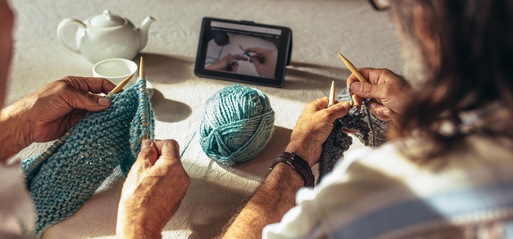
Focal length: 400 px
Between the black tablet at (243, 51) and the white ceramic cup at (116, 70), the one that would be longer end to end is the black tablet.
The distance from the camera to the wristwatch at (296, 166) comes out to 60.3 cm.
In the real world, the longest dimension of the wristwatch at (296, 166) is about 6.6 cm.
